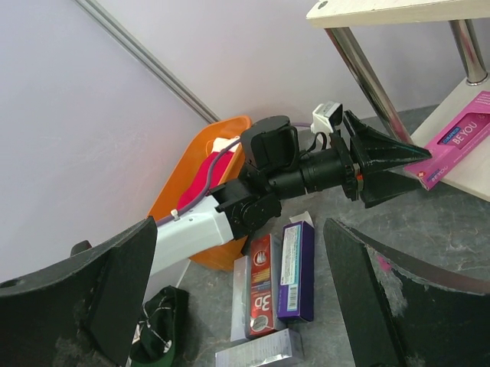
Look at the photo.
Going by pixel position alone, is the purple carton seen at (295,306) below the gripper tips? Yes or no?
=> yes
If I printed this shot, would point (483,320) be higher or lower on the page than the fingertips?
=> lower
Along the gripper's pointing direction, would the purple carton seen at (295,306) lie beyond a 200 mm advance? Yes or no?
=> no
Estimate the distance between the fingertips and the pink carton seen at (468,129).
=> 432 mm
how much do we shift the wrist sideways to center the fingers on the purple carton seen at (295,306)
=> right 90 mm
